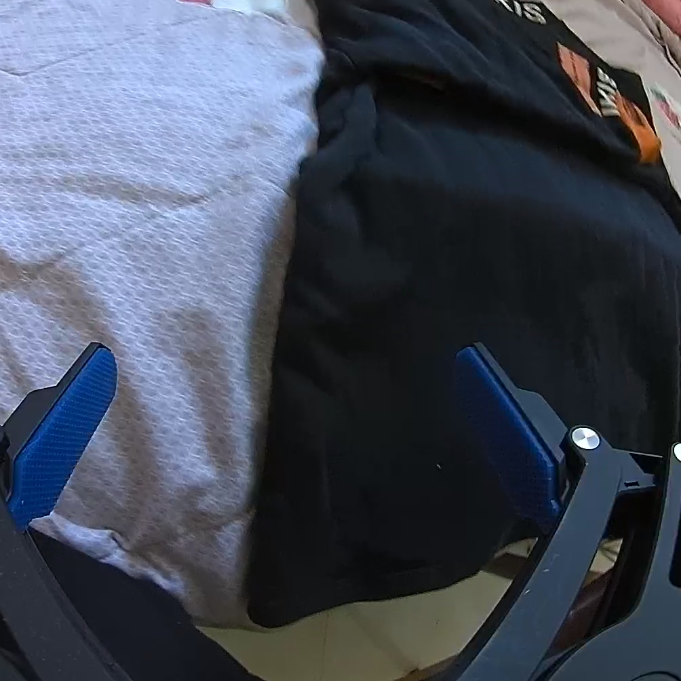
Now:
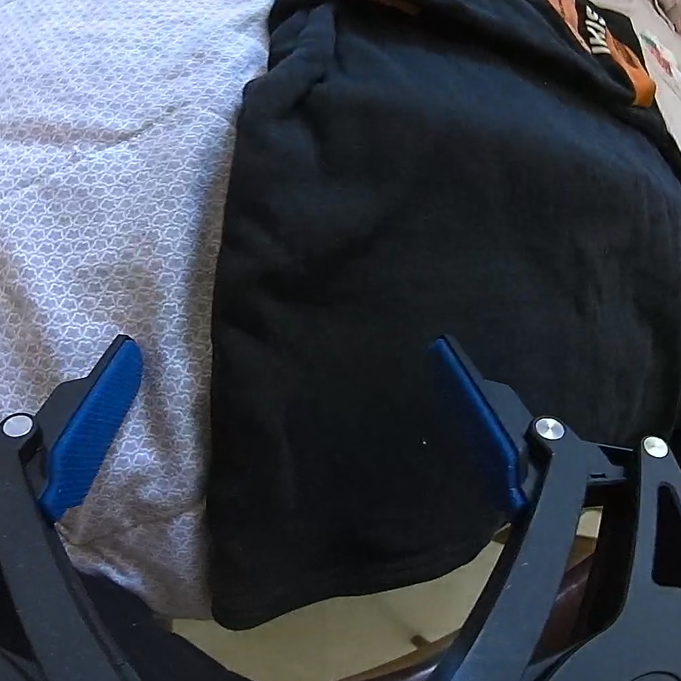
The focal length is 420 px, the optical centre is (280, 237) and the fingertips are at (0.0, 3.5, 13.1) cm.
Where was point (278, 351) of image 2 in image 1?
[326, 389]
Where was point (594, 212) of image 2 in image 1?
[595, 271]
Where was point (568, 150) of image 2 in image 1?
[574, 216]
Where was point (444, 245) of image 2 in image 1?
[464, 302]
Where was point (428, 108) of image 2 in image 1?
[455, 185]
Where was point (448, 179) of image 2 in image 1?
[469, 246]
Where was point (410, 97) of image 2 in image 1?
[440, 174]
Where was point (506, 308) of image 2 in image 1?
[516, 352]
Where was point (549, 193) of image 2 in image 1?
[555, 257]
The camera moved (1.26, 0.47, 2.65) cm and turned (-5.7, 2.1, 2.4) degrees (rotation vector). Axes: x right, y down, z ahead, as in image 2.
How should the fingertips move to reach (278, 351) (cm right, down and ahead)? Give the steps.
Match in image 1: (326, 389)
Lens distortion: small
With the camera's turn undone = (326, 389) rotated by (5.7, -2.1, -2.4) degrees = (315, 341)
Shift in x = 315 - 278 = 37 px
Pixels from centre = 315 - 280 = 35 px
Depth = (focal length * move right - pixels from centre * move ahead) / shift = (420 * 1.26 - 35 * 2.65) / 37 = (529.2 - 92.75) / 37 = 436.45 / 37 = 11.8 cm
Right of the camera = (x - centre x) * depth / focal length = (278 - 280) * 11.8 / 420 = -0.1 cm
Down from the camera = (y - centre y) * depth / focal length = (351 - 237) * 11.8 / 420 = 3.2 cm
Offset = (right, down, depth) - fingertips = (-0.1, 3.2, 11.8) - (0.0, 3.5, 13.1) = (-0.1, -0.3, -1.3) cm
Would the fingertips close on that exact spot? yes
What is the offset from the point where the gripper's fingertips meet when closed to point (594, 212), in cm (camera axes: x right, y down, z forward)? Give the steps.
Match in image 1: (595, 271)
Lens distortion: too large to triangulate
Depth by eye ~ 16.3 cm
Right of the camera ~ 15.4 cm
Down from the camera ~ -1.2 cm
Offset = (right, down, depth) - fingertips = (15.4, -1.2, 16.3) - (0.0, 3.5, 13.1) = (15.4, -4.7, 3.2) cm
Would the fingertips close on that exact spot? no
